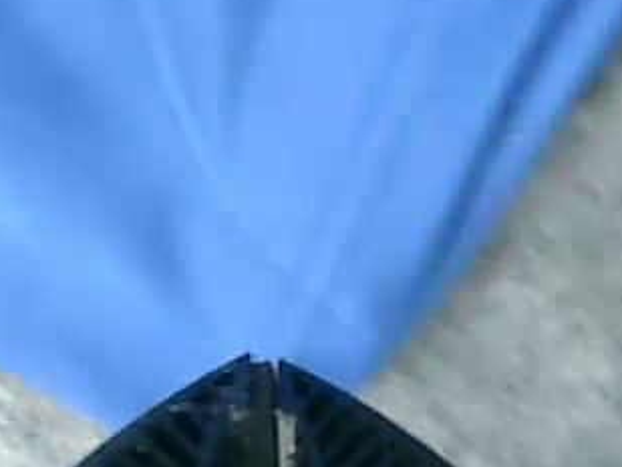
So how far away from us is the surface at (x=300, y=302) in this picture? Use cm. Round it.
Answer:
17
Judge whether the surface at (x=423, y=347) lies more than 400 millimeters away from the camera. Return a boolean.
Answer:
False
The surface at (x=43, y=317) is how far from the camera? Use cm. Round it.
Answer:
19
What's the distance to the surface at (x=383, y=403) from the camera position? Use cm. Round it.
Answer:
18
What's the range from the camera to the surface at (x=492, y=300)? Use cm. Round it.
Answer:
17
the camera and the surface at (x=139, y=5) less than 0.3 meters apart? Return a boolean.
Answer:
True
